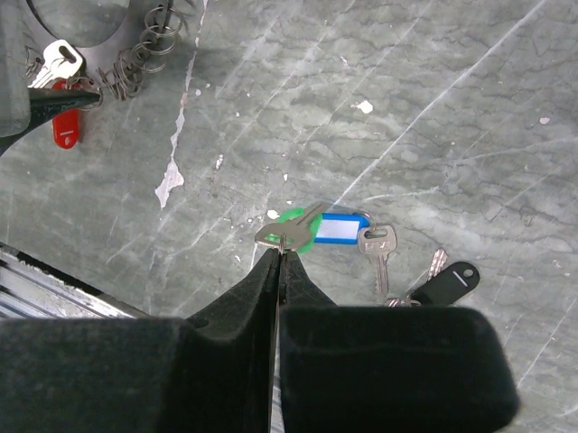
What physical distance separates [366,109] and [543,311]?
0.567 feet

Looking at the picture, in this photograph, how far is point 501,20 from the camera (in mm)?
186

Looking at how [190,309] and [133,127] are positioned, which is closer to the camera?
[133,127]

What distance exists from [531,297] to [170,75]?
0.915 ft

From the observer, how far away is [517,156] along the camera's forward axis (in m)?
0.204

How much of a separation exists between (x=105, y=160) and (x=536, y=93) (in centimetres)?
29.1

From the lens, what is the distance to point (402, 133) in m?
0.215

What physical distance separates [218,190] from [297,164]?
63mm

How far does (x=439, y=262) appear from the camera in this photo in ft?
0.765

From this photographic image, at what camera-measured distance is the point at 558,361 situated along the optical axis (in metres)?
0.234

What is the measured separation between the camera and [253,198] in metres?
0.251

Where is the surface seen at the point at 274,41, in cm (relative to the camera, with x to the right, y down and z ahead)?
(-1.3, -10.6, 21.7)

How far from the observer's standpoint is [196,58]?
23.1cm

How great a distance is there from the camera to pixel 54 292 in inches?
12.93

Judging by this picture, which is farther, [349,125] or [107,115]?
[107,115]

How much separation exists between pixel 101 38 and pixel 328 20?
0.518ft

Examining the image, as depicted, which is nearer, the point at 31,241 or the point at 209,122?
the point at 209,122

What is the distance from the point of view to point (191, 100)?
0.241 m

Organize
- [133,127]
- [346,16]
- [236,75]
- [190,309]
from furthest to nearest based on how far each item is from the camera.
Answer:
[190,309] → [133,127] → [236,75] → [346,16]

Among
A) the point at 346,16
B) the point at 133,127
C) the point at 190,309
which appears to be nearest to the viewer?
the point at 346,16

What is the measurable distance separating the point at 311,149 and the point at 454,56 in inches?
3.84

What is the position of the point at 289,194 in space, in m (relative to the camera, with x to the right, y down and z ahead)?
(-0.004, -0.013, 0.244)

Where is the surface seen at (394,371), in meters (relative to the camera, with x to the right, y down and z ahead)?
(0.010, 0.016, 0.037)
